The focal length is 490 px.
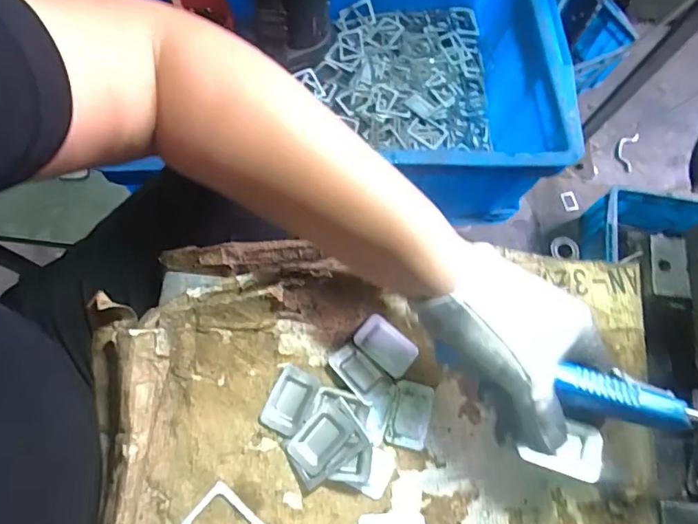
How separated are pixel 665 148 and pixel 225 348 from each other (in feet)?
4.88

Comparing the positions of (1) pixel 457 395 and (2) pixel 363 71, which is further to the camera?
(2) pixel 363 71

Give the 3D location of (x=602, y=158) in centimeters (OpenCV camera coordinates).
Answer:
(69.2, -28.1, 133.5)

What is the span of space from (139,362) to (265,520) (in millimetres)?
123

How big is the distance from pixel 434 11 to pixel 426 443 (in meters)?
0.63

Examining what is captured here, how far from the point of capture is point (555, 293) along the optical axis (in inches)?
10.06

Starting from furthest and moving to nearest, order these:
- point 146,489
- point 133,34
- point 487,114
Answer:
point 487,114 > point 146,489 > point 133,34

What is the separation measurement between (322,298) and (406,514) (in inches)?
5.73

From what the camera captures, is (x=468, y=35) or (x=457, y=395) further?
(x=468, y=35)

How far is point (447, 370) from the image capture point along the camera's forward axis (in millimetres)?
325

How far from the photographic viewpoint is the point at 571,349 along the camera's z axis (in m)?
0.25

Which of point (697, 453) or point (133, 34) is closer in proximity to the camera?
point (133, 34)

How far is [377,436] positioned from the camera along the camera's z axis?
30.8 cm

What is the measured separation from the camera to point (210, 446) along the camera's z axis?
305 mm

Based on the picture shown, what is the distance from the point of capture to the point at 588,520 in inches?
11.93

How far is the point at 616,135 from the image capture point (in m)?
1.35

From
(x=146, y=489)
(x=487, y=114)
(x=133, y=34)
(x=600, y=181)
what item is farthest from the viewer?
(x=600, y=181)

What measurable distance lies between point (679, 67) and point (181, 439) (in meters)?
1.79

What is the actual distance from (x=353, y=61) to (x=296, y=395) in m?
0.52

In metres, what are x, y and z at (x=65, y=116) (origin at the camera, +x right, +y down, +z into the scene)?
(-0.124, -0.064, 0.215)

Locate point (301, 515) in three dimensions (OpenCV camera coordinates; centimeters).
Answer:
(-2.9, 15.5, 29.5)

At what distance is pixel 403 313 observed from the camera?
33.8cm

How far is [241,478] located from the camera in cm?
30.0
